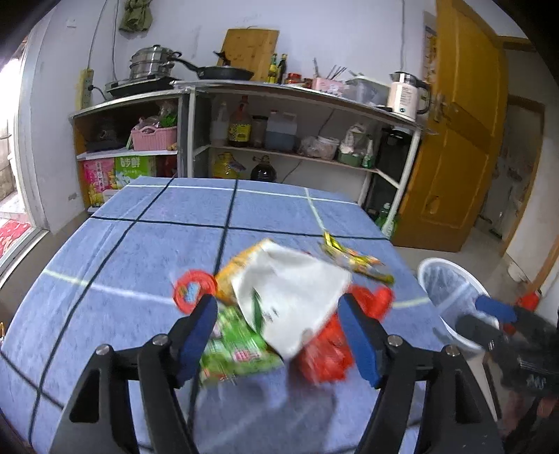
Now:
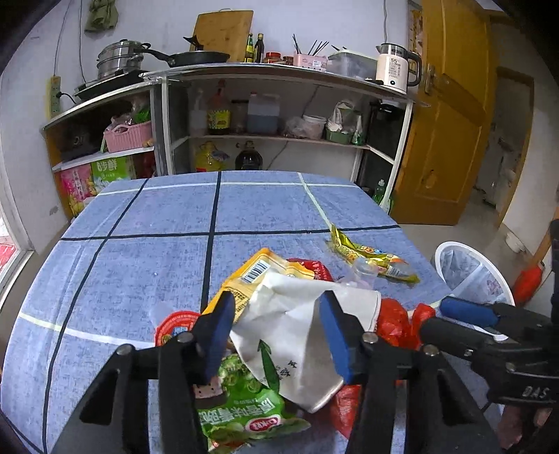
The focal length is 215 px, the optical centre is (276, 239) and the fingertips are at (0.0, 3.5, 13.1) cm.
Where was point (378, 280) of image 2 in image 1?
[360, 278]
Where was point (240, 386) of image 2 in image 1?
[234, 331]
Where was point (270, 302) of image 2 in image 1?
[265, 263]
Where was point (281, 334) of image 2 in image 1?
[269, 289]
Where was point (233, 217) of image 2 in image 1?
[245, 217]
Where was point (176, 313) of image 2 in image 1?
[193, 272]
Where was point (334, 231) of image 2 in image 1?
[326, 235]
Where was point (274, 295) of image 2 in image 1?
[269, 259]
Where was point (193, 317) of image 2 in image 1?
[207, 277]
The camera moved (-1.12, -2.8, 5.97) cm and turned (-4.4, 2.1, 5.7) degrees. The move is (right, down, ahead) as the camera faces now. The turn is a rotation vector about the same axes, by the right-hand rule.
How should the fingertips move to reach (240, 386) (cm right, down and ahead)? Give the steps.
Match in image 1: (234, 331)
Lens distortion: too large to triangulate
Depth ≈ 11.8 cm
Right of the camera ≈ -2.4 cm
Down from the camera ≈ 9.8 cm
From the fingertips = (right, down, depth) - fingertips = (-2.4, 9.8, 11.8) - (0.0, 3.5, 13.1) = (-2.4, 6.3, -1.3) cm
Would closing now pinch that exact spot? no
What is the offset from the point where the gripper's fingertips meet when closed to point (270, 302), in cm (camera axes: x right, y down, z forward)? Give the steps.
Match in image 1: (265, 263)
Lens distortion: small
Corrected for the turn = (265, 263) rotated by (4.4, -2.1, -5.7) degrees = (259, 248)
Parallax in y = 248 - 302 = -54 px
Pixels from centre = 248 - 239 = 9 px
Depth = (focal length * move down - pixels from centre * move ahead) / parallax = (215 * (-2.8) - 9 * 5.97) / (-54) = (-602 - 53.73) / (-54) = -655.73 / (-54) = 12.1 cm
Right of the camera = (x - centre x) * depth / focal length = (270 - 276) * 12.1 / 215 = -0.3 cm
Down from the camera = (y - centre y) * depth / focal length = (302 - 239) * 12.1 / 215 = 3.5 cm
From the fingertips = (right, down, depth) - fingertips = (-0.3, 3.5, 12.1) - (0.0, 3.5, 13.1) = (-0.3, 0.0, -1.0) cm
Would closing now pinch that exact spot? yes
